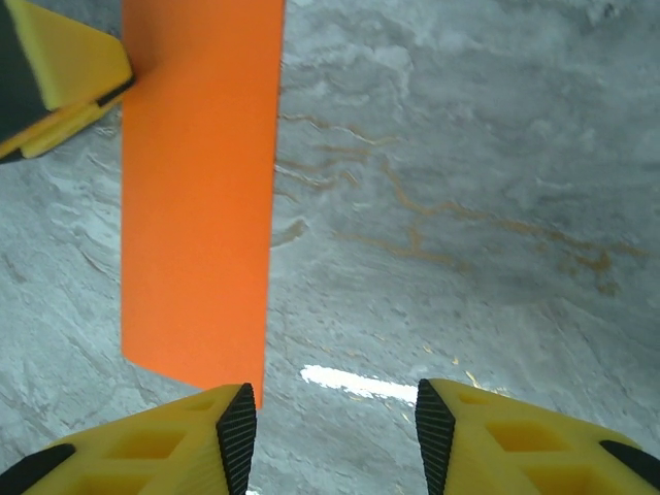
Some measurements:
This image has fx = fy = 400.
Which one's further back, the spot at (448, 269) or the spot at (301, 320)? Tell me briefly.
The spot at (301, 320) sits farther back.
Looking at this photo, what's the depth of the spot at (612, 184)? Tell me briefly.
I'd say 10.3 centimeters.
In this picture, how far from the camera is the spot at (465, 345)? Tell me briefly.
Looks like 12.6 centimeters.
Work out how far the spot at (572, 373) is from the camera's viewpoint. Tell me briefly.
Somewhere near 11.1 centimeters.
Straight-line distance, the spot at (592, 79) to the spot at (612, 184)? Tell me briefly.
About 2.7 centimeters.
